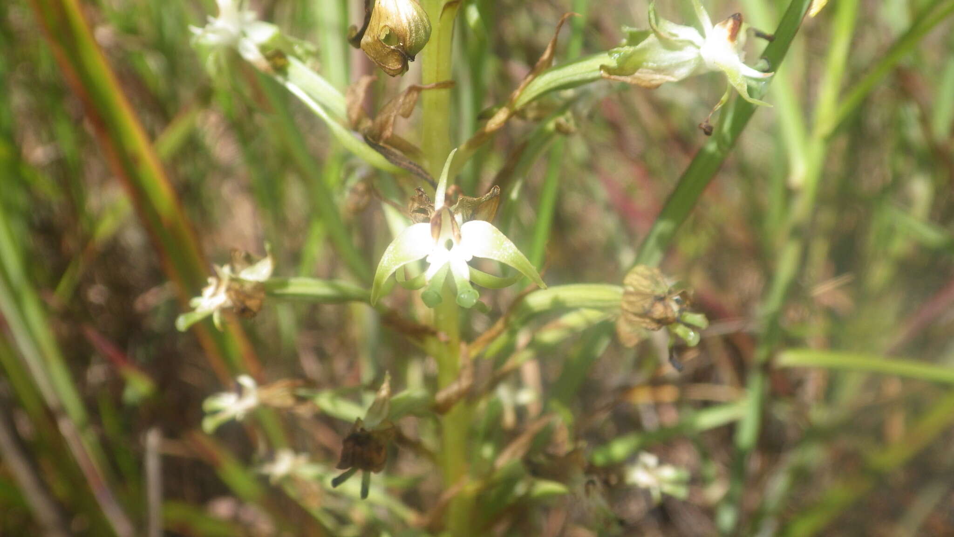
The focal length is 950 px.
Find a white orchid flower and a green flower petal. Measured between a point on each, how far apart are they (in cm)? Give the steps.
White orchid flower: at (451, 251), depth ≈ 8.9 cm
Green flower petal: at (497, 248), depth ≈ 8.7 cm
Offset across the image ≈ 0.4 cm
Depth offset = 8.9 - 8.7 = 0.2 cm
Straight-line distance = √(offset across the image² + depth offset²) = √(0.4² + 0.2²) = 0.4 cm
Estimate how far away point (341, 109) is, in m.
0.104
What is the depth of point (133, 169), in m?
0.132
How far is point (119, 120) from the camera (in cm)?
12.9
